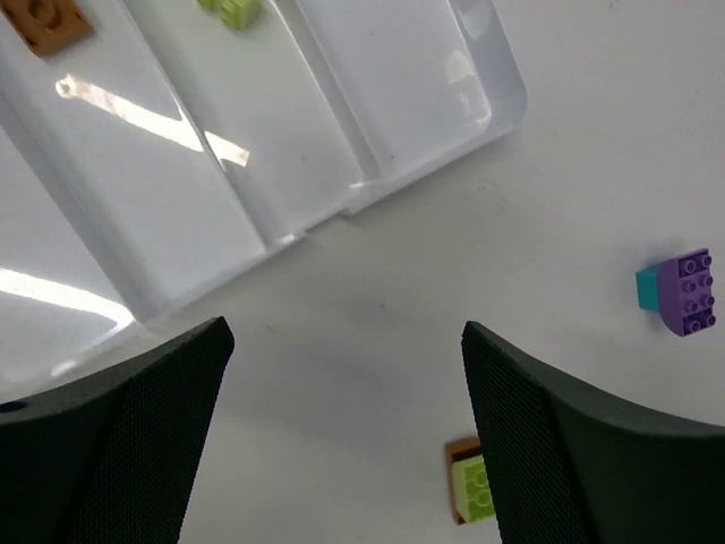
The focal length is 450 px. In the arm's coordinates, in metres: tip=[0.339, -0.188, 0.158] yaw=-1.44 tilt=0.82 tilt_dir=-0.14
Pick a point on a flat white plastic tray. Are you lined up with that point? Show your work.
Flat white plastic tray: at (397, 102)
Where the gripper would land if lowered straight down: (292, 279)
Error right in the image ≈ 0.067 m
Error up in the image ≈ 0.116 m
Image right, in the arm's axes = (cos(yaw), sin(yaw)) = (cos(-1.44), sin(-1.44)) = (0.130, -0.991)
Image up, in the arm's axes = (-sin(yaw), cos(yaw)) = (0.991, 0.130)
Move = error right * image right + error up * image up = 0.067 * (0.130, -0.991) + 0.116 * (0.991, 0.130) = (0.124, -0.051) m
New position = tip + move = (0.339, -0.188) + (0.124, -0.051) = (0.463, -0.239) m
Distance to move = sqrt(0.124^2 + (-0.051)^2) = 0.134 m
Lined up (within 0.02 m)? 0.134 >= 0.02, so no
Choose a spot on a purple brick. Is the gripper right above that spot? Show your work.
Purple brick: at (687, 292)
Where the gripper would land if lowered straight down: (292, 279)
Error right in the image ≈ 0.288 m
Error up in the image ≈ -0.012 m
Image right, in the arm's axes = (cos(yaw), sin(yaw)) = (cos(-1.44), sin(-1.44)) = (0.130, -0.991)
Image up, in the arm's axes = (-sin(yaw), cos(yaw)) = (0.991, 0.130)
Move = error right * image right + error up * image up = 0.288 * (0.130, -0.991) + (-0.012) * (0.991, 0.130) = (0.026, -0.287) m
New position = tip + move = (0.339, -0.188) + (0.026, -0.287) = (0.365, -0.475) m
Distance to move = sqrt(0.026^2 + (-0.287)^2) = 0.288 m
Lined up (within 0.02 m)? 0.288 >= 0.02, so no
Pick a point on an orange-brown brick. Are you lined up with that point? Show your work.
Orange-brown brick: at (45, 23)
Where the gripper would land if lowered straight down: (292, 279)
Error right in the image ≈ -0.128 m
Error up in the image ≈ 0.137 m
Image right, in the arm's axes = (cos(yaw), sin(yaw)) = (cos(-1.44), sin(-1.44)) = (0.130, -0.991)
Image up, in the arm's axes = (-sin(yaw), cos(yaw)) = (0.991, 0.130)
Move = error right * image right + error up * image up = -0.128 * (0.130, -0.991) + 0.137 * (0.991, 0.130) = (0.119, 0.145) m
New position = tip + move = (0.339, -0.188) + (0.119, 0.145) = (0.458, -0.043) m
Distance to move = sqrt(0.119^2 + 0.145^2) = 0.188 m
Lined up (within 0.02 m)? 0.188 >= 0.02, so no
